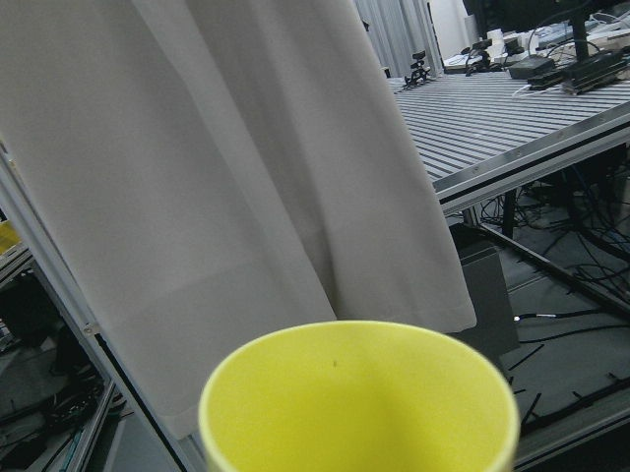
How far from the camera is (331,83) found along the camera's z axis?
0.67m

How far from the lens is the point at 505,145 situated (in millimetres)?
842

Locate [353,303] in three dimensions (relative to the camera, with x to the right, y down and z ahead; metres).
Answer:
(0.066, 0.112, 0.783)

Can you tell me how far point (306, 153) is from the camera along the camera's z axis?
708 millimetres

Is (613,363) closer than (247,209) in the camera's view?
No

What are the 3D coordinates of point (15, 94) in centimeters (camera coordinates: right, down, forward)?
(-41.3, -19.7, 62.6)

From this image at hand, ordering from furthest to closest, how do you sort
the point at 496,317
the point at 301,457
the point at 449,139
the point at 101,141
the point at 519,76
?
1. the point at 519,76
2. the point at 496,317
3. the point at 449,139
4. the point at 101,141
5. the point at 301,457

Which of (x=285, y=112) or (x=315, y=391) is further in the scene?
(x=285, y=112)

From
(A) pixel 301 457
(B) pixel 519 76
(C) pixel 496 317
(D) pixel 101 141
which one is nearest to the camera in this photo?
(A) pixel 301 457

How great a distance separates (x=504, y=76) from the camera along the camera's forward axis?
55.99 inches

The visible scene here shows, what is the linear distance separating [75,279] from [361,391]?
2.164 ft

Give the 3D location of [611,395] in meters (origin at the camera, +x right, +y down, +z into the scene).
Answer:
(0.698, 0.372, 1.069)

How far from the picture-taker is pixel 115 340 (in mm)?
717

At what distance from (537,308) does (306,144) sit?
3.693ft

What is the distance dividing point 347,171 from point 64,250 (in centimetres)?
44.2

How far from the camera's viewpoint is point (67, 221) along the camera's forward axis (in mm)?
673

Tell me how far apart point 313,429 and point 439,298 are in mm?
629

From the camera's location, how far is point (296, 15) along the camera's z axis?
25.38 inches

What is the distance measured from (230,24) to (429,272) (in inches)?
19.19

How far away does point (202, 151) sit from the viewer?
0.69m

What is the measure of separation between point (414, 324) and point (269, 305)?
251 mm

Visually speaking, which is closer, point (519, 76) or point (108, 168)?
point (108, 168)

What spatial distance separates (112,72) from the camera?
661mm
